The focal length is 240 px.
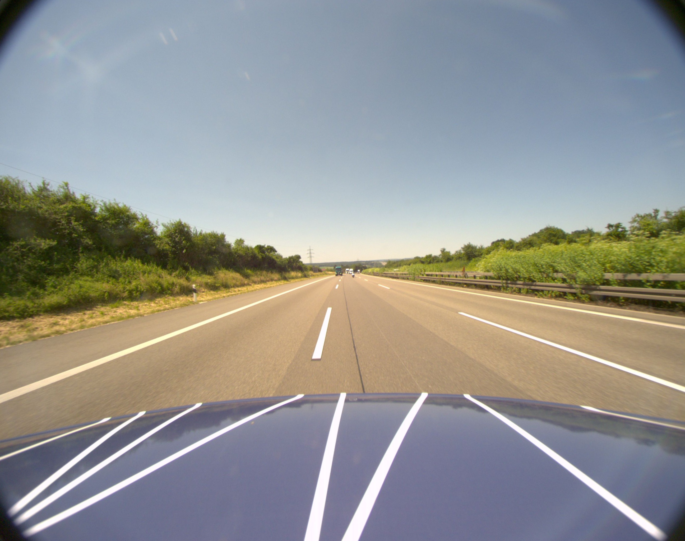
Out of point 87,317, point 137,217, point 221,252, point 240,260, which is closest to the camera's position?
point 87,317

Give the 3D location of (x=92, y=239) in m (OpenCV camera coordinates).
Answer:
(-15.55, -2.06, 14.87)

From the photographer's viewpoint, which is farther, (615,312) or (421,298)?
(421,298)

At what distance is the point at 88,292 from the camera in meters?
11.3

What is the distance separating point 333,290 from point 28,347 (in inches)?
638

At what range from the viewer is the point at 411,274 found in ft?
100

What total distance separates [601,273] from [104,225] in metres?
26.0

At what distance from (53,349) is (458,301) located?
14.1 metres

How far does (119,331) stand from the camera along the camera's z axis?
771cm

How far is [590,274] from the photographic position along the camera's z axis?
837cm

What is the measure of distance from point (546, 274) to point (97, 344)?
52.0ft

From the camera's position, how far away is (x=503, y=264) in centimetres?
1272

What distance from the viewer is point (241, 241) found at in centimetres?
3602

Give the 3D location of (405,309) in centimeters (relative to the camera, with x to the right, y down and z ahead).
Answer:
(255, 148, 989)

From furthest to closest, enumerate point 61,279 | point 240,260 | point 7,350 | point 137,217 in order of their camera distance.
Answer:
point 240,260, point 137,217, point 61,279, point 7,350

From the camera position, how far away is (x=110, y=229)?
54.7 feet

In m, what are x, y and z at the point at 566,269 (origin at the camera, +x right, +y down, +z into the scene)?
(8.66, -0.15, 9.36)

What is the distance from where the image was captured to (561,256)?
32.3 ft

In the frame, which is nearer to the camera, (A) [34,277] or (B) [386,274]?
(A) [34,277]

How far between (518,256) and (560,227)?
37.2 metres

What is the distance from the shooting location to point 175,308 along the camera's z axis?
12124 mm

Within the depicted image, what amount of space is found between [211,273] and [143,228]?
651 cm

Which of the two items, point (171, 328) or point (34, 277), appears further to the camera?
point (34, 277)
